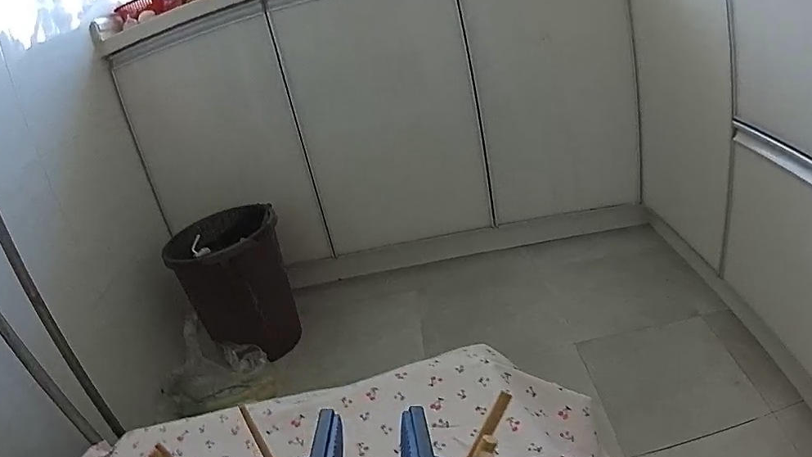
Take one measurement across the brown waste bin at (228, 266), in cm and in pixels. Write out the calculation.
True size: about 22.1 cm
Opposite edges: (188, 298), (288, 276)
Size in the image = sqrt((288 - 188)^2 + (298 - 276)^2) = 102 px
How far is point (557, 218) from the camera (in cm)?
121.3
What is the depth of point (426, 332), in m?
1.08
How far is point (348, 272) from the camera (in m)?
1.30
